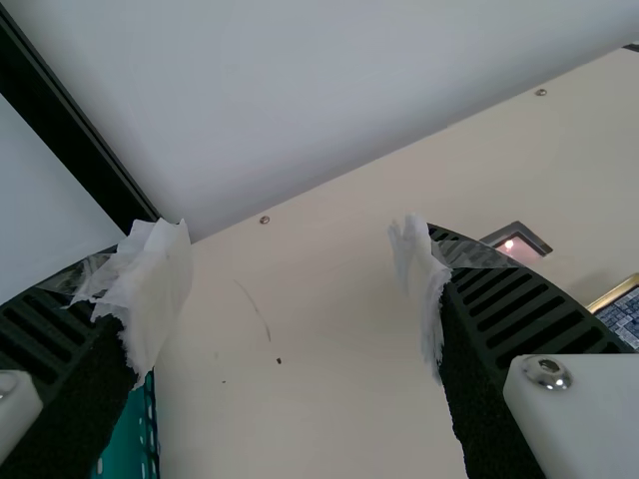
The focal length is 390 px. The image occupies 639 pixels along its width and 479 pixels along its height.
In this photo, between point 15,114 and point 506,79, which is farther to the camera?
point 506,79

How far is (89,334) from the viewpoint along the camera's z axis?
0.275 ft

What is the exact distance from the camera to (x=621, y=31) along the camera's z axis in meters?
0.632

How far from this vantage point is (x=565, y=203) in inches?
16.97

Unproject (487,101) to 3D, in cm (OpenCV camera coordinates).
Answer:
(27.0, -21.2, 62.3)

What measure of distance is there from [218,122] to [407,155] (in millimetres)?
262

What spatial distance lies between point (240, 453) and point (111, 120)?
1.285 ft

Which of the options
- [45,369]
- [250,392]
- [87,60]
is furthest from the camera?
[87,60]

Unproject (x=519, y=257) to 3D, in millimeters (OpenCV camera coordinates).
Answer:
(207, 26, 401)

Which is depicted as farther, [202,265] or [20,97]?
[202,265]

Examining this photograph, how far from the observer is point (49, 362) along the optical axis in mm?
76

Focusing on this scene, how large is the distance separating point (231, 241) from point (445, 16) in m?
0.420

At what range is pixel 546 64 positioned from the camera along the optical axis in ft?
2.037

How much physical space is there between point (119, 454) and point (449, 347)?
31.4 centimetres

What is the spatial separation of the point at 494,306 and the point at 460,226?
1.246 feet

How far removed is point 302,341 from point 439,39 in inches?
17.63

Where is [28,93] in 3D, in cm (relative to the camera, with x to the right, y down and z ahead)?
(-28.3, -13.6, 37.5)

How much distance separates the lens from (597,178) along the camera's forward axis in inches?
17.44

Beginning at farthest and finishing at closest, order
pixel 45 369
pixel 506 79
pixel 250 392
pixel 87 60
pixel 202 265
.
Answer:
pixel 506 79 > pixel 202 265 > pixel 87 60 > pixel 250 392 > pixel 45 369

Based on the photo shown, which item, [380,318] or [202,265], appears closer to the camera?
[380,318]

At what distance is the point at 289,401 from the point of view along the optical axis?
355 millimetres

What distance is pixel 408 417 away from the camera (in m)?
0.323

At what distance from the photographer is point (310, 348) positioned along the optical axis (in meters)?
0.385
